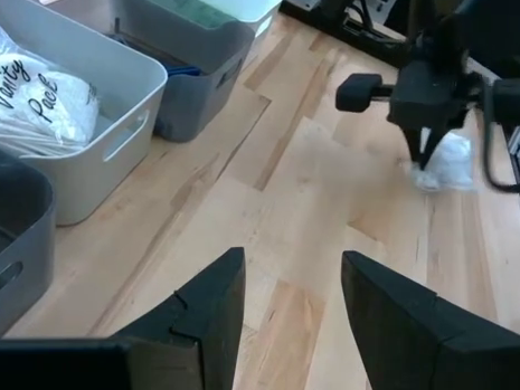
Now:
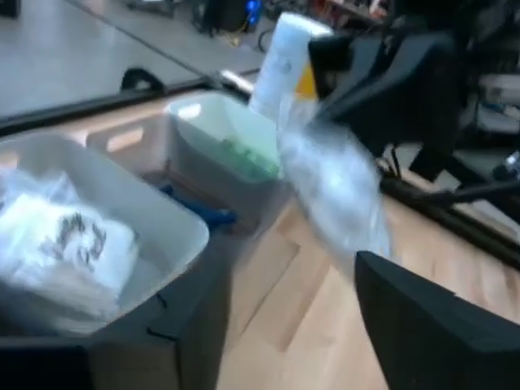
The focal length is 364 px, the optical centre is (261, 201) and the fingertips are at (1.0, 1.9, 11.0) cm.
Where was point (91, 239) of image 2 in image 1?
[40, 89]
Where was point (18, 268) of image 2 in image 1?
out of view
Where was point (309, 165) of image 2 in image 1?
out of view
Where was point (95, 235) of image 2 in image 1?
[44, 85]
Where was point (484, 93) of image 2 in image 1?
out of view
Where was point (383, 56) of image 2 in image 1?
out of view
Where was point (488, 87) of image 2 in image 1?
out of view
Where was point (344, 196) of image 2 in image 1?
out of view
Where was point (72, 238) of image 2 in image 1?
[17, 88]
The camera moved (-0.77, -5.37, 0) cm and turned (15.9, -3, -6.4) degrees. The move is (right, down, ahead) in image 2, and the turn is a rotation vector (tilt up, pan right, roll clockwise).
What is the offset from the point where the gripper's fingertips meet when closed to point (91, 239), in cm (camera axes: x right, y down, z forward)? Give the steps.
Same point in image 1: (40, 89)
Lens distortion: small
Without the rotation = (40, 89) rotated by (-15.9, 3, 6.4) degrees = (83, 174)
Parallax in y = 174 - 239 = -65 px
Pixels from centre = 174 - 201 = -27 px
Depth = (focal length × move down - pixels from centre × move ahead) / parallax = (364 × (-5.37) - (-27) × 0) / (-65) = (-1954.68 - 0) / (-65) = -1954.68 / (-65) = 30.1 cm
Right of the camera ≈ -14.2 cm
Down from the camera ≈ 3.2 cm
Offset = (right, down, depth) - fingertips = (-14.2, 3.2, 30.1) - (1.0, 1.9, 11.0) = (-15.2, 1.3, 19.1) cm
Would the fingertips close on that exact spot? no
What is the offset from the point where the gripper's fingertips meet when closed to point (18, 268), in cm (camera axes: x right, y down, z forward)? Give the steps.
Same point in image 1: out of view, so can't triangulate
Estimated depth ≈ 25.0 cm
Right of the camera ≈ -16.9 cm
Down from the camera ≈ 4.7 cm
Offset = (right, down, depth) - fingertips = (-16.9, 4.7, 25.0) - (1.0, 1.9, 11.0) = (-17.9, 2.8, 14.0) cm
Would the fingertips close on that exact spot? no
